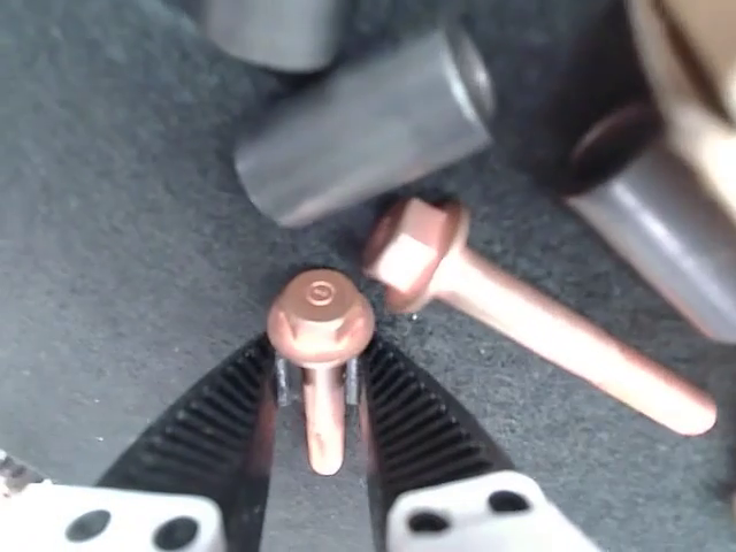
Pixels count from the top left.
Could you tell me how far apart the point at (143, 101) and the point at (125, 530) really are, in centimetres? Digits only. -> 6.1
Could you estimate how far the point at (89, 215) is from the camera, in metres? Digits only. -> 0.103
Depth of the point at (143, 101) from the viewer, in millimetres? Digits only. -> 79
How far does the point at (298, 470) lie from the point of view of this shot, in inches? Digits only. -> 6.3
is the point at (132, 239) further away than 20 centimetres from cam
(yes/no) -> no
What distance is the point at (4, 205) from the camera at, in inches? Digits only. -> 4.4
